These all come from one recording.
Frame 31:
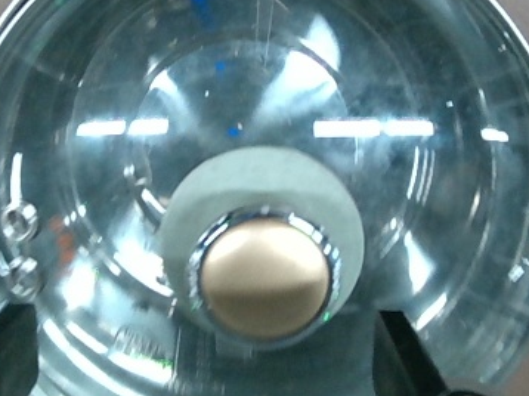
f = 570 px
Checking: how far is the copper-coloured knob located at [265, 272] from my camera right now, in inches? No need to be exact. Around 7 inches.
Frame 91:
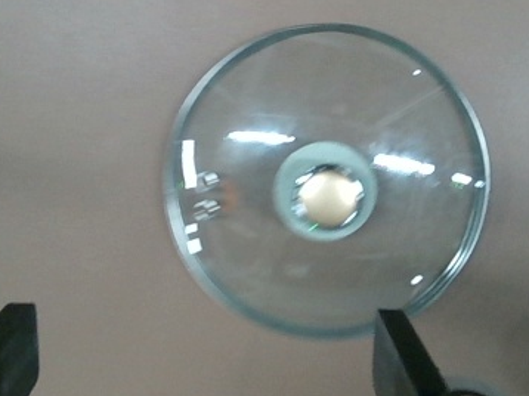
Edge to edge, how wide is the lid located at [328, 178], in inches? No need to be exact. Probably around 10 inches.
